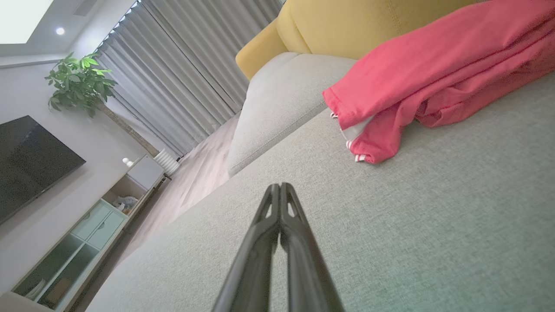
Q: Which is closer to where the photo was taken from, the low cabinet at pixel (86, 225) or point (368, 106)?
A: point (368, 106)
B: the low cabinet at pixel (86, 225)
A: A
Q: Say which is more distant from the camera: point (385, 21) or point (108, 166).
A: point (385, 21)
B: point (108, 166)
A: B
Q: Depth reading at point (381, 108)?
A: 10 cm
B: 20 cm
A: B
Q: Is it the potted plant at pixel (80, 82) or point (230, 89) that's closer to the camera?
A: the potted plant at pixel (80, 82)
B: point (230, 89)
A: A
